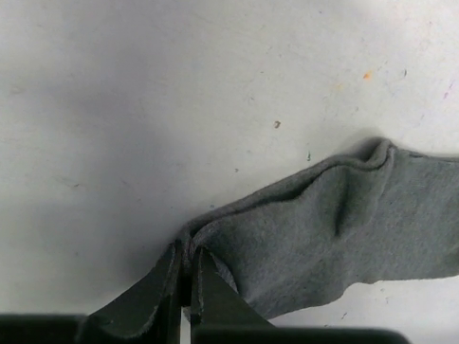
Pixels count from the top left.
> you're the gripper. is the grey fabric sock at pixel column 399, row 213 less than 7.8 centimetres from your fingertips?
No.
